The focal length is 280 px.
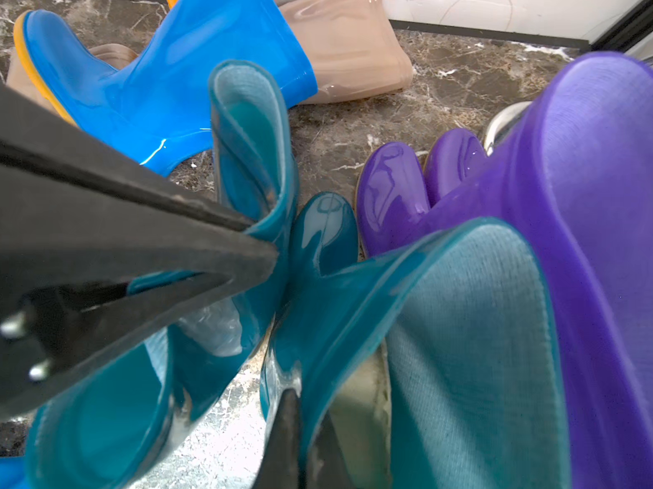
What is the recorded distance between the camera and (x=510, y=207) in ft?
0.364

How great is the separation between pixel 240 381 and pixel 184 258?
0.306 metres

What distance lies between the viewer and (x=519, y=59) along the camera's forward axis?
439mm

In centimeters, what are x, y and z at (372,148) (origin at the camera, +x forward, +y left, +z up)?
(39.4, -6.1, 12.5)

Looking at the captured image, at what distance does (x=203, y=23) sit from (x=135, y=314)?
33.5cm

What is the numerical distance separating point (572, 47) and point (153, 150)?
24.55 inches

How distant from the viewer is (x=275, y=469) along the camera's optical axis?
0.061 metres

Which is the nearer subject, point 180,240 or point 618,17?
point 180,240

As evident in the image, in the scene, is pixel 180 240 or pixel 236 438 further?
pixel 236 438

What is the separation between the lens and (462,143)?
36.3cm

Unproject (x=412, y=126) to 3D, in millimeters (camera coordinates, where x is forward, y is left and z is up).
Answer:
(405, -118, 155)

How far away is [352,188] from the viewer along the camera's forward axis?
1.252 ft

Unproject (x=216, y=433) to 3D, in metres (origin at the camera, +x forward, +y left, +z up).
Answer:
(0.315, 0.129, -0.204)

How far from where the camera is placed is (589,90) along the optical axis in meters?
0.106

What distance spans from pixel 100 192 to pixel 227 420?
333 millimetres

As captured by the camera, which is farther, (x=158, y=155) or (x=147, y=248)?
(x=158, y=155)

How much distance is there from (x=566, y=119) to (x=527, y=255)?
55 millimetres

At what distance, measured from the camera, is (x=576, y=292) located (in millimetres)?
98

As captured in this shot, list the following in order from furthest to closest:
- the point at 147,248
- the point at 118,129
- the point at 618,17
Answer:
the point at 618,17, the point at 118,129, the point at 147,248

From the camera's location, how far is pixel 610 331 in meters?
0.093

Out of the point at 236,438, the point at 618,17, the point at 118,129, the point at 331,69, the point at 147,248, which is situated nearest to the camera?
the point at 147,248

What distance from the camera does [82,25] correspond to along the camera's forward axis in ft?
1.280

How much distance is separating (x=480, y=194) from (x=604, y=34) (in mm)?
558
